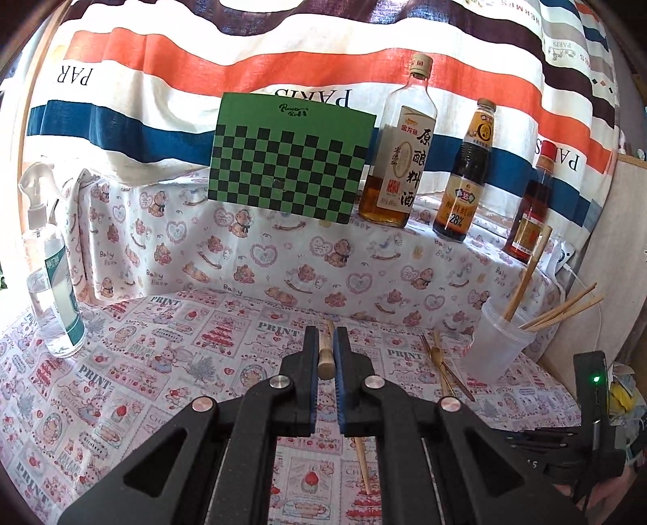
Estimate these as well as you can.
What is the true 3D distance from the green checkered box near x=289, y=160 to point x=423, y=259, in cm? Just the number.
22.0

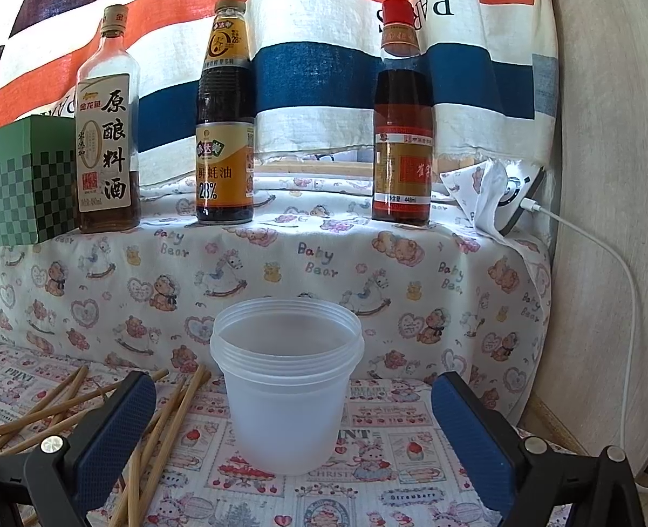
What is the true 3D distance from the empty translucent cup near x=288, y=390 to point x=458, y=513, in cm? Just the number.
14.5

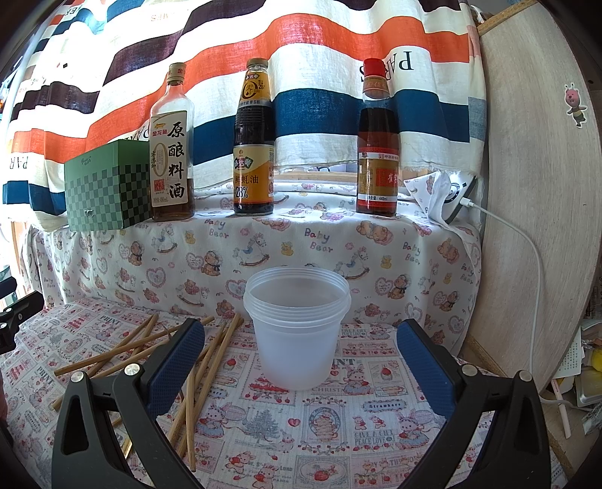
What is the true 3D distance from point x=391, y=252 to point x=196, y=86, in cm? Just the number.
39.6

